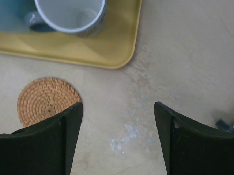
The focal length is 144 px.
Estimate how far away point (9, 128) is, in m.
0.244
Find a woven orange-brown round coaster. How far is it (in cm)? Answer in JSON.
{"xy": [47, 100], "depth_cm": 23.6}
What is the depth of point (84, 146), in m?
0.252
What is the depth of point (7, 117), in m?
0.241
